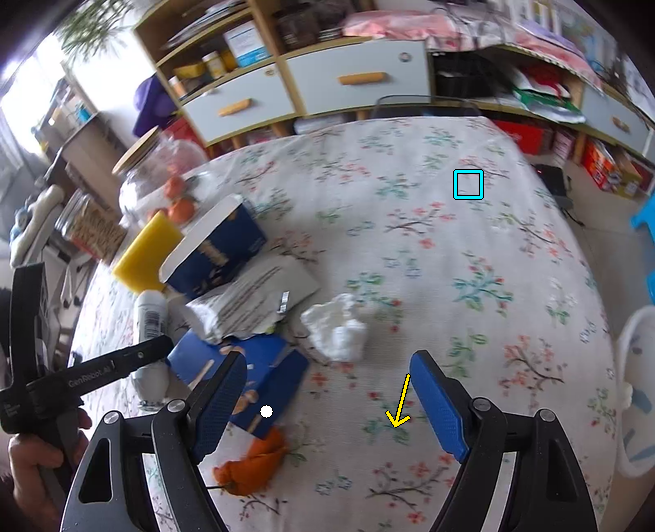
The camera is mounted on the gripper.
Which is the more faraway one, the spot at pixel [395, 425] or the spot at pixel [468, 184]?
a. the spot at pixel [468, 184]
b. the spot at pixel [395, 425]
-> a.
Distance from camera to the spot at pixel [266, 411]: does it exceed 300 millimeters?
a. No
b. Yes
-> a.
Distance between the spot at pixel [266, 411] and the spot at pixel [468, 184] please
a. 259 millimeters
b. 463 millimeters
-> a.
